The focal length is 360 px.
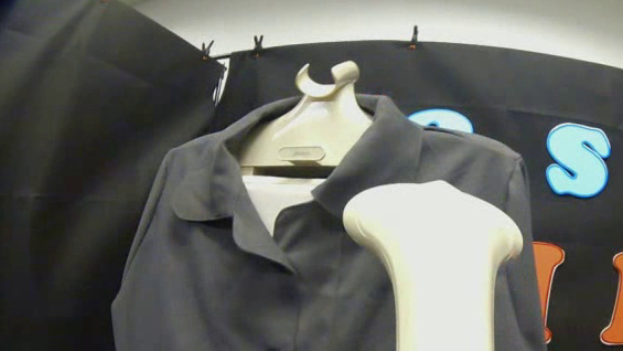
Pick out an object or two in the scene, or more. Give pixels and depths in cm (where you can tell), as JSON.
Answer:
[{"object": "shirt", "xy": [248, 304], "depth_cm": 31.0}, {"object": "hanger", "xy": [312, 130]}]

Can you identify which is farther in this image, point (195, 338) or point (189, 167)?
point (189, 167)

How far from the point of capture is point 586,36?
1.198 meters

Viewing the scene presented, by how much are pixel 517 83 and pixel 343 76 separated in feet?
2.886

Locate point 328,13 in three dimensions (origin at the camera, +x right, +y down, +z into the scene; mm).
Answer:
(-2, -886, 1586)

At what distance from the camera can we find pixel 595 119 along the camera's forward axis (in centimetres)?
86.4

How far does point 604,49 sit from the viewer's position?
115.5cm

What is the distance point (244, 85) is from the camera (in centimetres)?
140.7

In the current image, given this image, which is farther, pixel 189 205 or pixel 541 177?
pixel 541 177

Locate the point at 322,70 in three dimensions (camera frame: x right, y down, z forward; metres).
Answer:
(0.012, -0.439, 1.283)

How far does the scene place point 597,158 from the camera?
827 mm

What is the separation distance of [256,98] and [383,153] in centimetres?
113.3

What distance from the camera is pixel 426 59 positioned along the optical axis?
114.9 centimetres

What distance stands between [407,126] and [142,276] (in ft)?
1.074

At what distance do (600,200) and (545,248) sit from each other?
0.807 ft

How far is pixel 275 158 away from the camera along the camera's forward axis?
38.2 centimetres

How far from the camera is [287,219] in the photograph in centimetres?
32.6

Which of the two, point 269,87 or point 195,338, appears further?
point 269,87
